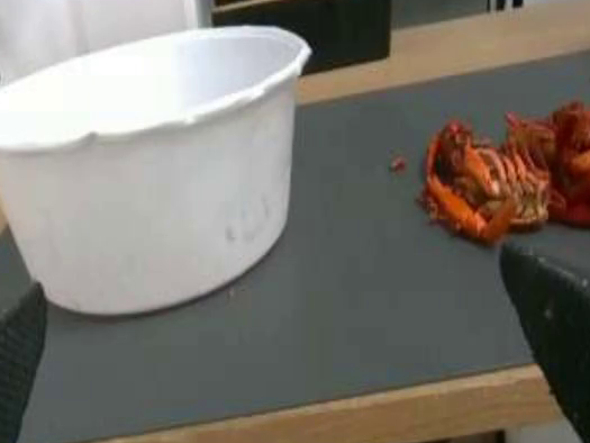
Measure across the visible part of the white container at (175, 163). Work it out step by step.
Real span ~ 17.9 cm
Endpoints: (8, 219), (292, 125)
Span in pixels = sqrt((292 - 8)**2 + (219 - 125)**2) = 299 px
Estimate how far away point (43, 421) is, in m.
0.290
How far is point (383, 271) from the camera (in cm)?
33.0
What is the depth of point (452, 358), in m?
0.269
